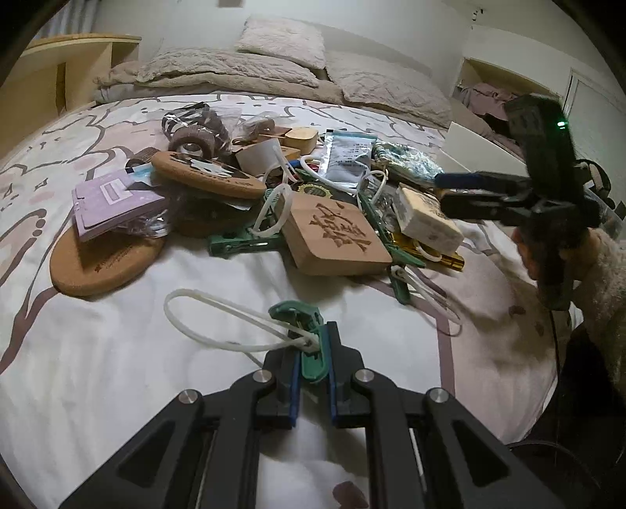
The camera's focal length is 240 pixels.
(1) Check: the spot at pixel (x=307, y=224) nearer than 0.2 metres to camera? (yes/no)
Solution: Yes
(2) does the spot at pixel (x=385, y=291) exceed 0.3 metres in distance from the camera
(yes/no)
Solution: No
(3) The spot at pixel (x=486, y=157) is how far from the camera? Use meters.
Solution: Approximately 0.297 metres
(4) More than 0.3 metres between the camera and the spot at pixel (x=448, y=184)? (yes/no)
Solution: No
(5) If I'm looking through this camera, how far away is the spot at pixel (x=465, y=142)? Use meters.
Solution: Approximately 0.331 metres
